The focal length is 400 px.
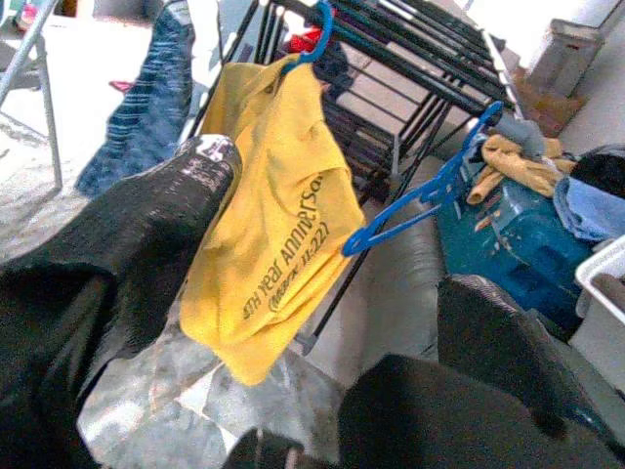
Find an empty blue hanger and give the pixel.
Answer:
(430, 191)

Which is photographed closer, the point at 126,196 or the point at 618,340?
the point at 126,196

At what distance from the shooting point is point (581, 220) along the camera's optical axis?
0.760 meters

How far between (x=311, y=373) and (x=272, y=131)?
2.625 ft

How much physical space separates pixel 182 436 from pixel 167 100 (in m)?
0.703

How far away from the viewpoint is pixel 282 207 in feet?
1.284

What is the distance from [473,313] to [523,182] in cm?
89.0

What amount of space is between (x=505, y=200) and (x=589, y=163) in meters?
0.267

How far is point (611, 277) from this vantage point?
2.286 feet

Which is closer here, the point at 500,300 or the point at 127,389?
the point at 500,300

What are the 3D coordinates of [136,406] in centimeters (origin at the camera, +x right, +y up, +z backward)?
(-38.6, -39.1, -86.9)

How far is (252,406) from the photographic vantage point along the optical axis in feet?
3.033

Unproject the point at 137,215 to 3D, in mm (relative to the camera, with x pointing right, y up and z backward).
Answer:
(-27, 2, -62)

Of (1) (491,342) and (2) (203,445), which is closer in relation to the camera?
(1) (491,342)

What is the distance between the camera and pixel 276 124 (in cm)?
39.6

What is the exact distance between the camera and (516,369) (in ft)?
0.240

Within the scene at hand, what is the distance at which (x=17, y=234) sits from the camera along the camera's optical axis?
1215 millimetres

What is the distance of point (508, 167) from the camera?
0.888 metres
